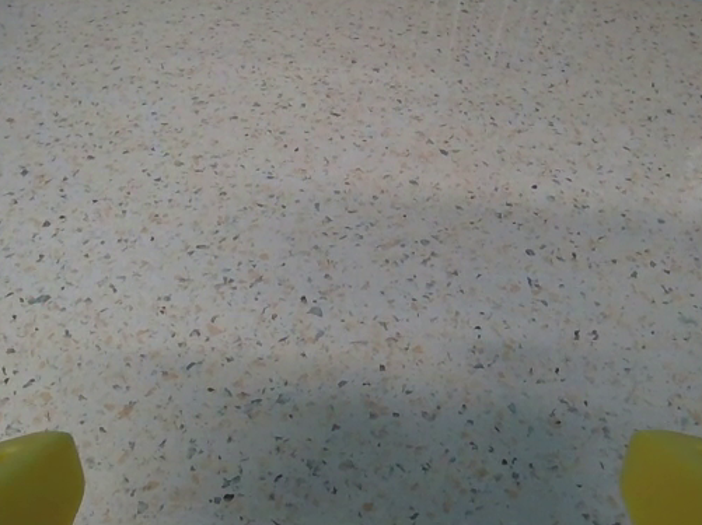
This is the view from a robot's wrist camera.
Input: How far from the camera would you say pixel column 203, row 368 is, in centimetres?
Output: About 18.4cm
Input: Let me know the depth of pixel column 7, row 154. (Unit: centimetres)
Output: About 24.6cm
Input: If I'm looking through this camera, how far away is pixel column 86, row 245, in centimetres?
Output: About 21.5cm
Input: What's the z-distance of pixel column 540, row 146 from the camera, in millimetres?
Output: About 266mm
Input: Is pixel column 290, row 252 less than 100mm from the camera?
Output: No
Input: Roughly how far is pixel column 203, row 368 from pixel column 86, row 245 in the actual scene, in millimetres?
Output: About 76mm
